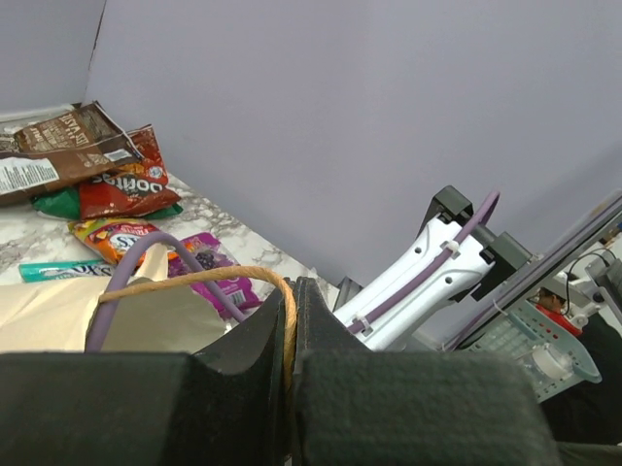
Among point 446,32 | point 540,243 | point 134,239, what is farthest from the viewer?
point 540,243

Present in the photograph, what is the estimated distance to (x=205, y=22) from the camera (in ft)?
2.42

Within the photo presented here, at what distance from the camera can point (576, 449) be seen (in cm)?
131.4

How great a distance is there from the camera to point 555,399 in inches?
55.47

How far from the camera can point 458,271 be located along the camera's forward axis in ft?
1.01

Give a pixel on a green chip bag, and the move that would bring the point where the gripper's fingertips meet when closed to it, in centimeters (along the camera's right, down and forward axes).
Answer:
(56, 204), offset (-38.4, -7.0, 42.3)

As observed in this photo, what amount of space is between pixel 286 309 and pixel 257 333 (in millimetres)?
19

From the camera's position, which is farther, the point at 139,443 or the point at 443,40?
the point at 443,40

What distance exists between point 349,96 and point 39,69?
0.60 metres

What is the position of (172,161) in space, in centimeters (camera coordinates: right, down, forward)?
(-33.3, -17.9, 88.9)

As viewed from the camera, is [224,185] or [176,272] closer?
[176,272]

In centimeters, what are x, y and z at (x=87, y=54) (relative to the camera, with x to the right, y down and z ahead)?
(-48.7, -39.4, 80.9)

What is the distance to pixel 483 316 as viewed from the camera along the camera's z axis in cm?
84.6

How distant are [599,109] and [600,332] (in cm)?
125.5

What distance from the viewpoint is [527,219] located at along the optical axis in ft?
2.46

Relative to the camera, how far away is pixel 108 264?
565 millimetres

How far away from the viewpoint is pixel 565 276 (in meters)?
0.79

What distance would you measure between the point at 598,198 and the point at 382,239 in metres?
0.41
